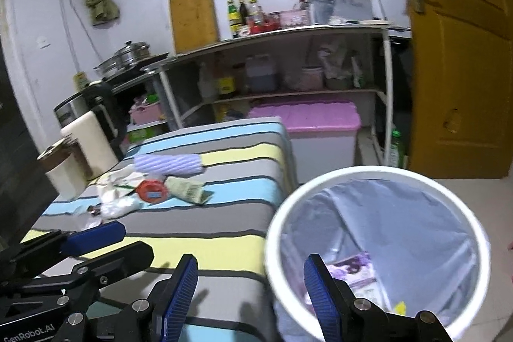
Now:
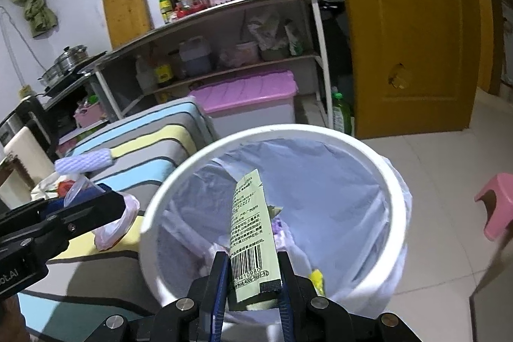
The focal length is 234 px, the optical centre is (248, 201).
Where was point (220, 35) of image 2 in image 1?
[286, 56]
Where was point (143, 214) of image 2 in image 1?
[263, 235]
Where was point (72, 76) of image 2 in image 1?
[133, 71]
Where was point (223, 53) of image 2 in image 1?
[288, 74]
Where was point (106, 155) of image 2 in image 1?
[197, 161]
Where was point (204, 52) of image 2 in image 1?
[270, 71]
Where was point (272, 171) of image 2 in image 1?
[370, 208]
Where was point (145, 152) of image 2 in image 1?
[242, 167]
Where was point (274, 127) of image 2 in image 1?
[380, 167]
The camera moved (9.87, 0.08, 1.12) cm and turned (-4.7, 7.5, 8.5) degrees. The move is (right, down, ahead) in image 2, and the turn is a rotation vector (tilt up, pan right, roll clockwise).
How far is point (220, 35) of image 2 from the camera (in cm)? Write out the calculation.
Match in image 1: (286, 56)
Lens distortion: too large to triangulate
Depth by eye ≈ 105.4 cm
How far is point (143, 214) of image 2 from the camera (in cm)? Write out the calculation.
Match in image 1: (263, 235)
Lens distortion: too large to triangulate
Depth by eye ≈ 23.8 cm
